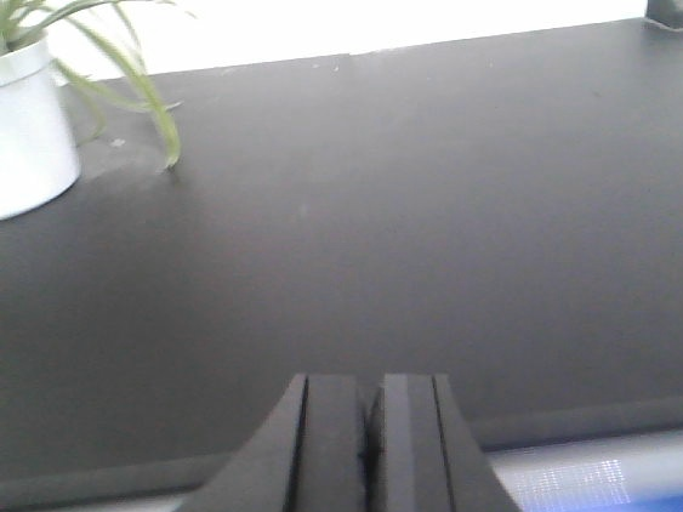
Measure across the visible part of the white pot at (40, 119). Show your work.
Real size ≈ 14.2 cm
Endpoints: (40, 39), (40, 205)
Size in the image = 205 − 39 = 166 px
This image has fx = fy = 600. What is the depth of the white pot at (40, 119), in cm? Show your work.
Depth = focal length × real size ÷ size in the image = 600 × 14.2 ÷ 166 = 51.3 cm
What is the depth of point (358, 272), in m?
0.402
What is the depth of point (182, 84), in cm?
85.7
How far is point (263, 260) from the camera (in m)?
0.429
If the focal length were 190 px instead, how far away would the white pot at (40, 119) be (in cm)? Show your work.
Depth = focal length × real size ÷ size in the image = 190 × 14.2 ÷ 166 = 16.3 cm
